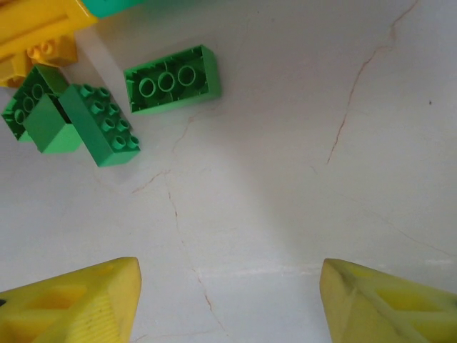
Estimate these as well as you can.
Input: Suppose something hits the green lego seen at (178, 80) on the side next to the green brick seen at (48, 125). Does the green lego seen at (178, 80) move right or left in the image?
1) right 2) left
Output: 1
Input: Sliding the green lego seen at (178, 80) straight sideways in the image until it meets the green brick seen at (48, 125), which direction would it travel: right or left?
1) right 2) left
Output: 2
